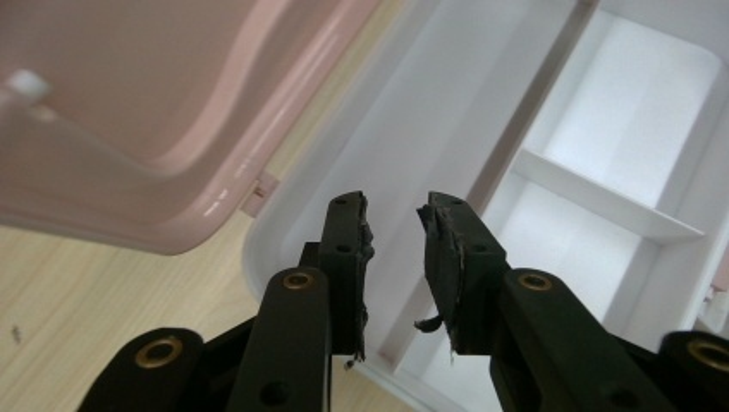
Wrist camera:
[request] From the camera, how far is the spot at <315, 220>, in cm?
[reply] 17.7
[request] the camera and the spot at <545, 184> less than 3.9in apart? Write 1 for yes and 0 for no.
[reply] 0
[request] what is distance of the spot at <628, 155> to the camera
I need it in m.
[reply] 0.170
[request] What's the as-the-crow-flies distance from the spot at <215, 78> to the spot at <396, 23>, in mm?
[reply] 88
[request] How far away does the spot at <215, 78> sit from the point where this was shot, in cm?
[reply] 13.9
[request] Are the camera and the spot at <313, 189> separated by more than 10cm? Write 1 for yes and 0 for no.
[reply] 1
